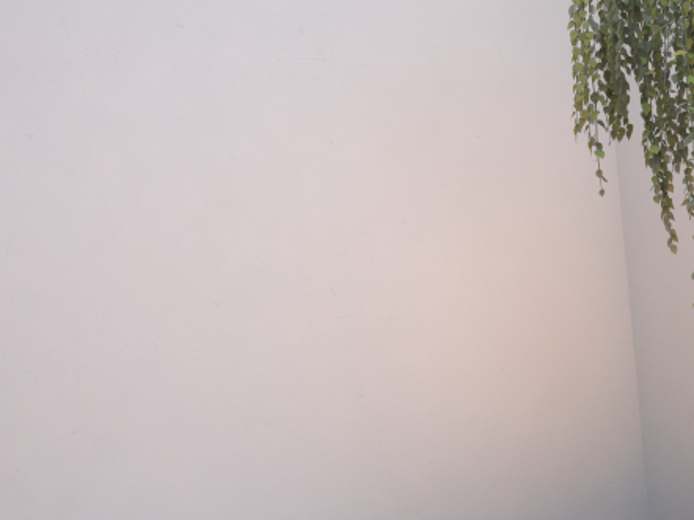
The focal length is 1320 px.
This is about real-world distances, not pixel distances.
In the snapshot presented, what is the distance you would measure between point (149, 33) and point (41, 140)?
48 cm

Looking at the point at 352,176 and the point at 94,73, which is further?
the point at 352,176

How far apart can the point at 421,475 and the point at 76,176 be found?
4.97ft

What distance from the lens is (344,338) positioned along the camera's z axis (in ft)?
15.8

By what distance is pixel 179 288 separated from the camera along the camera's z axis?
15.0 ft

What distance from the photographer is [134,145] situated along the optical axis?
4.55 meters

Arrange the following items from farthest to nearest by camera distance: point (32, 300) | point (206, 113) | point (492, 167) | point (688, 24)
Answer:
1. point (492, 167)
2. point (206, 113)
3. point (32, 300)
4. point (688, 24)

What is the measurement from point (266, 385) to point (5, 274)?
0.85 metres

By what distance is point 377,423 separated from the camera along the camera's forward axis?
4.86 meters

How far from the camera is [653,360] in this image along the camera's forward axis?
534 centimetres

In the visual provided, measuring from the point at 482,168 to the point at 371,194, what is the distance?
1.58ft

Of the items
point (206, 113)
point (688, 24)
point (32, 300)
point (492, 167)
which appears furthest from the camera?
point (492, 167)

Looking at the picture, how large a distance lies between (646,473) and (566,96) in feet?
5.19

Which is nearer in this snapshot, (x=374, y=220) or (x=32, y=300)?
(x=32, y=300)

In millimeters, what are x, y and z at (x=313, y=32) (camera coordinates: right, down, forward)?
(-108, -761, 4870)

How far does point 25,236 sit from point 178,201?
46 cm

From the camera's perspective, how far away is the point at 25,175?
439cm

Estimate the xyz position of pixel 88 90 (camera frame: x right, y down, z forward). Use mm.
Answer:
(-740, -488, 4499)

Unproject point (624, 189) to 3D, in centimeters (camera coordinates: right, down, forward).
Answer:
(109, -31, 544)

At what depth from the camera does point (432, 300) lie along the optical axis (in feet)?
16.4

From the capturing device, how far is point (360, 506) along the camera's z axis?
15.7 ft

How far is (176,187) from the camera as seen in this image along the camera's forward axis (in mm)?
4600

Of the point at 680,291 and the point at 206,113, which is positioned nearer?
the point at 206,113
